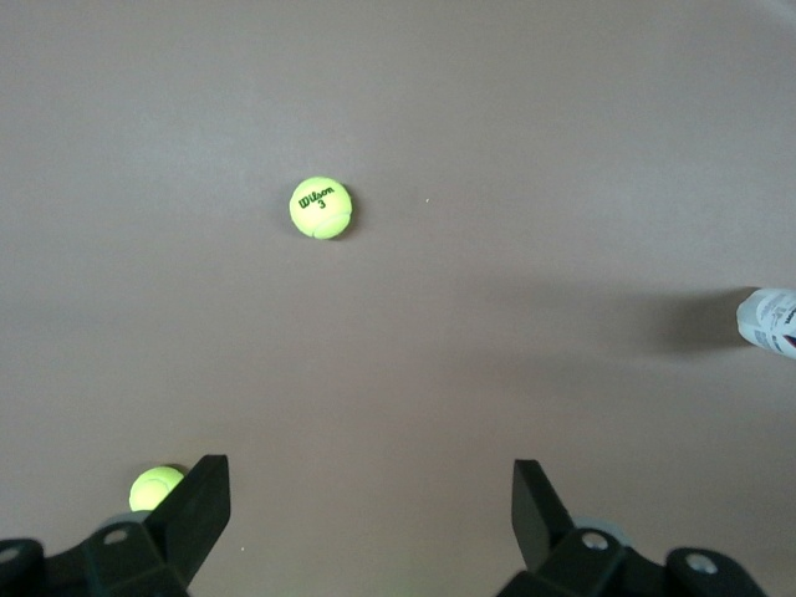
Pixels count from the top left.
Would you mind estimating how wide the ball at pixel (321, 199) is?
0.067 metres
